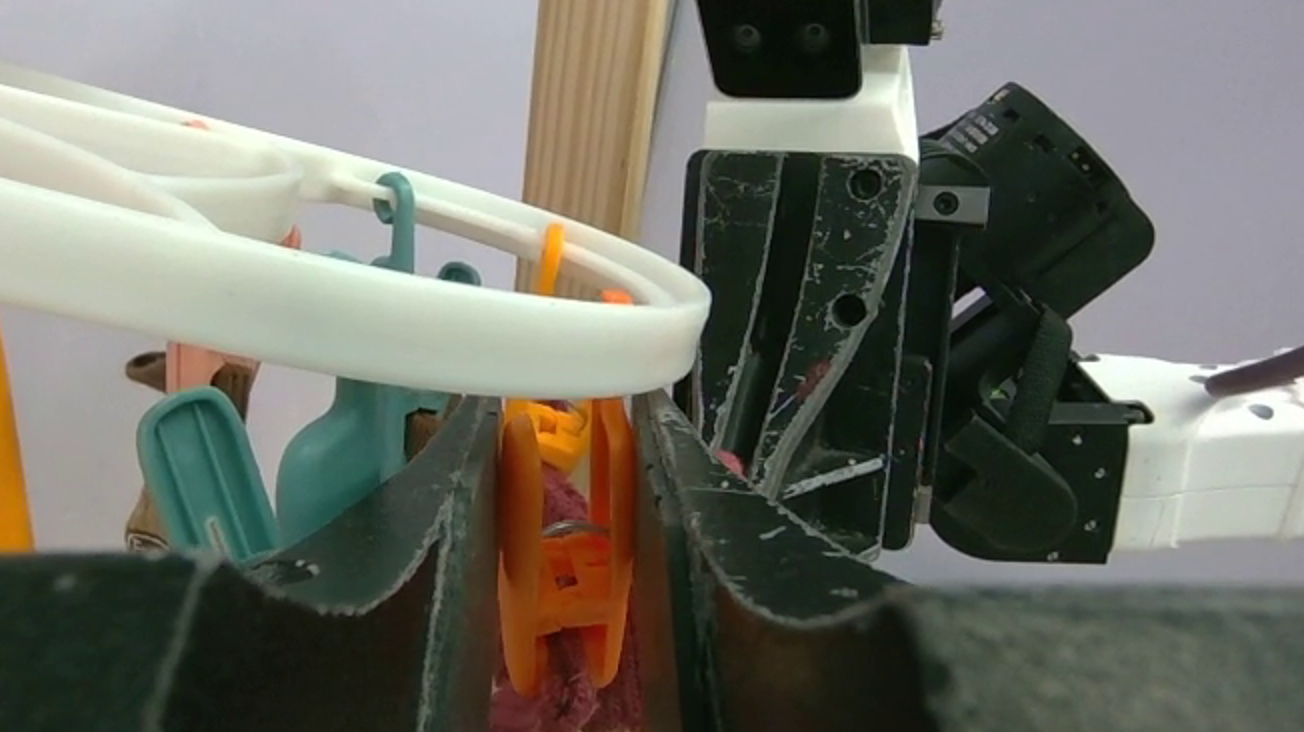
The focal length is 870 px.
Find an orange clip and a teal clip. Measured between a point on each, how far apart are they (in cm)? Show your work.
Orange clip: pixel (569, 565), depth ≈ 13.7 cm
Teal clip: pixel (191, 435), depth ≈ 11.7 cm
Offset across the image ≈ 5.7 cm
Depth offset = 13.7 - 11.7 = 2.0 cm
Total distance = sqrt(offset across the image^2 + depth offset^2) = sqrt(5.7^2 + 2.0^2) = 6.0 cm
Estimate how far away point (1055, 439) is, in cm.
28.6
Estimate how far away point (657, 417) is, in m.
0.128
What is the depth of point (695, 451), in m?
0.114
